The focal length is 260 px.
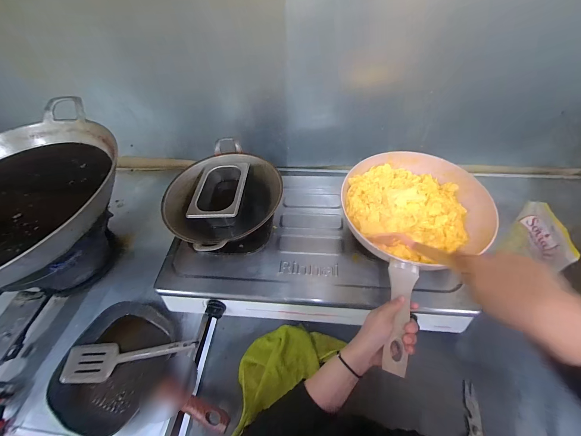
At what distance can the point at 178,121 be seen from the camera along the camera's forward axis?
92.1cm

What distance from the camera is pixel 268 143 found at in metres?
0.88

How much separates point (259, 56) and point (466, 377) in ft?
2.91

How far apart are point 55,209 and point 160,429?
0.52 m

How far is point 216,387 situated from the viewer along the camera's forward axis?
1.825 ft

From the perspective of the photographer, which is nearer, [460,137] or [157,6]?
[157,6]

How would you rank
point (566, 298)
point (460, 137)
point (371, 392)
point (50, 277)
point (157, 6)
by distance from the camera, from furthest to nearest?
point (460, 137) → point (157, 6) → point (50, 277) → point (371, 392) → point (566, 298)

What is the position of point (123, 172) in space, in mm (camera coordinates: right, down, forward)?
(-610, -166, 947)

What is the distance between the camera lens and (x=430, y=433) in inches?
18.66

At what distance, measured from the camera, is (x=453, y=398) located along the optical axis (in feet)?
1.68

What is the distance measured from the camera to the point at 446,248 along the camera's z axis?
0.54m

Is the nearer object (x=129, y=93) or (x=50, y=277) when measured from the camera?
(x=50, y=277)

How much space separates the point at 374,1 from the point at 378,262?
574 mm

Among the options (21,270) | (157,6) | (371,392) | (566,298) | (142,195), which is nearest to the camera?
(566,298)

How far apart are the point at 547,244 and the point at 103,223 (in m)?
0.99

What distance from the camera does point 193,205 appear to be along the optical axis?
559mm

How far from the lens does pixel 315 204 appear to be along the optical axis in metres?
0.71

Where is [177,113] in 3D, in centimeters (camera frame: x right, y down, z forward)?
(-39.3, -36.3, 90.5)

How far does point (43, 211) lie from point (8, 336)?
266 mm

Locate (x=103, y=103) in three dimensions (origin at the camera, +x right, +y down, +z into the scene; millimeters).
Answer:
(-580, -353, 803)

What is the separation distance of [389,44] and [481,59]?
0.22m

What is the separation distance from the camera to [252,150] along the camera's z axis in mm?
913

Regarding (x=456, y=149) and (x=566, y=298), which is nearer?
(x=566, y=298)
